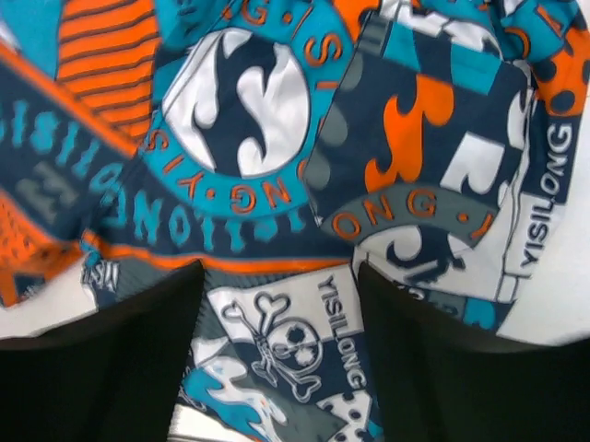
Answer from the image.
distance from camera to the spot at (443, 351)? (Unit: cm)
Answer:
around 6.2 centimeters
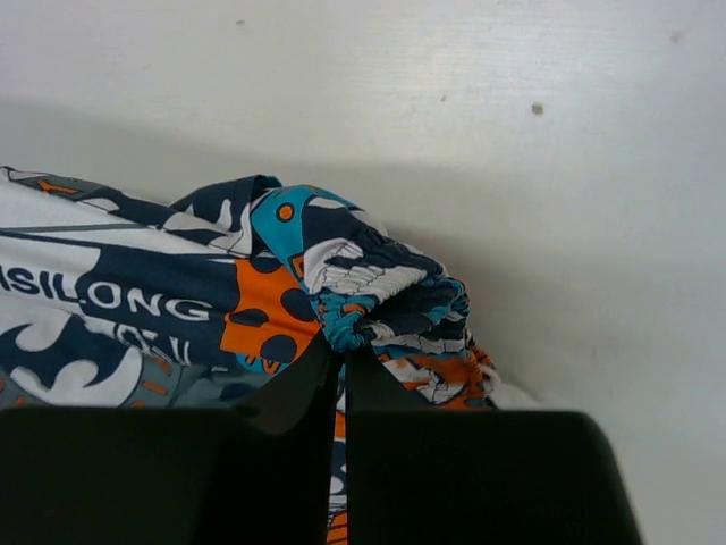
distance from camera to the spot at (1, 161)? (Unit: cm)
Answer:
around 38.6 centimeters
